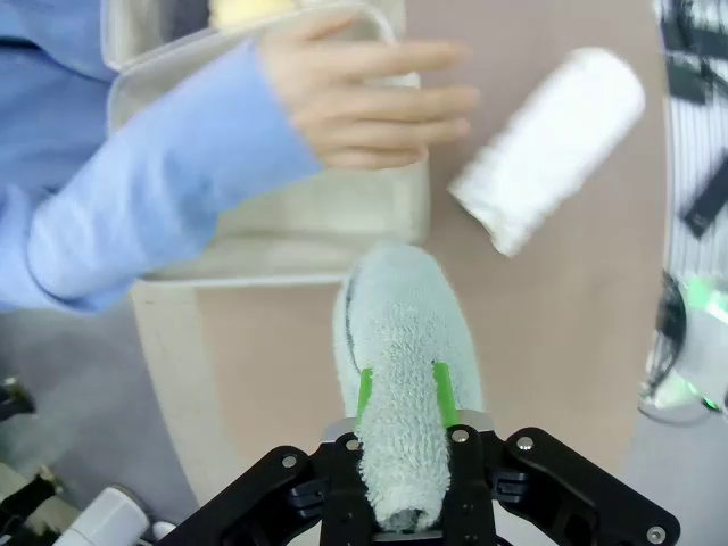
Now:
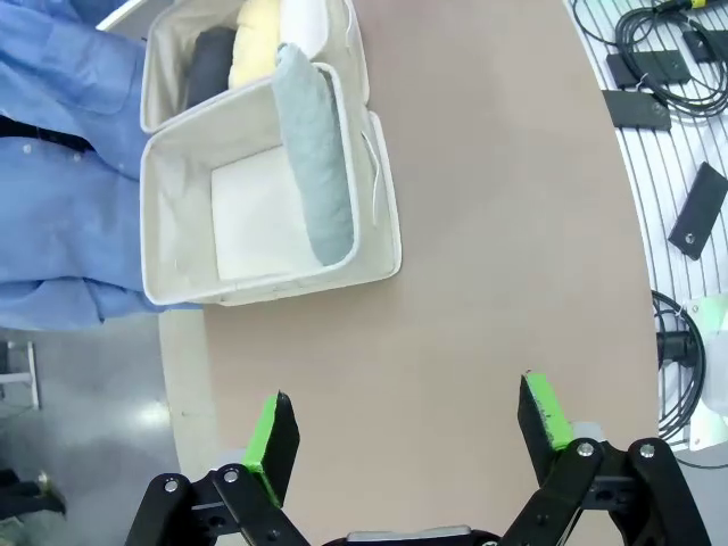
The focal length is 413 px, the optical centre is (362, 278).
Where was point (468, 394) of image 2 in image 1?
[477, 360]
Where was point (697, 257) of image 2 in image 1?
[698, 236]
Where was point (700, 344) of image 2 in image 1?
[684, 317]
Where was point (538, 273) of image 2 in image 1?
[564, 255]
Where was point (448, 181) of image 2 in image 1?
[485, 142]
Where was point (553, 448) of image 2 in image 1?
on the gripper
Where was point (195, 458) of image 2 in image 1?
[160, 345]
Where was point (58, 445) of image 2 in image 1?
[21, 343]
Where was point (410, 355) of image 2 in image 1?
hidden
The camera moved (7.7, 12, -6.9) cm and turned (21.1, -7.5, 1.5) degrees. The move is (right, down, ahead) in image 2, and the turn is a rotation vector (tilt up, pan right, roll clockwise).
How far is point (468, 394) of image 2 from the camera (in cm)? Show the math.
Match in image 1: (477, 360)
Lens distortion: small
Without the rotation = (477, 360) rotated by (-21.1, 7.5, -1.5) degrees = (568, 545)
Shift in y = 545 - 394 = 151 px
Pixels from centre = 545 - 278 = 267 px
Depth = (focal length × move down - pixels from centre × move ahead) / shift = (413 × 12 - 267 × (-6.9)) / 151 = (4956 - (-1842.3)) / 151 = 6798.3 / 151 = 45.0 cm
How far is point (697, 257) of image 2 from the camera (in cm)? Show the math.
Match in image 1: (698, 236)
Lens distortion: too large to triangulate
Depth by eye ≈ 46.9 cm
